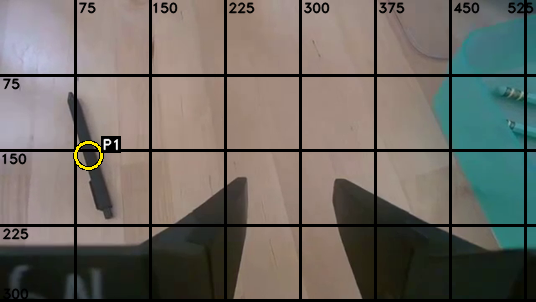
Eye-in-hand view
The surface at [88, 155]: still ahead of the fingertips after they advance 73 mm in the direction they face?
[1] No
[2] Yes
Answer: [2] Yes
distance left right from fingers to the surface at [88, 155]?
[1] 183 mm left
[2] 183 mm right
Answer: [1] 183 mm left
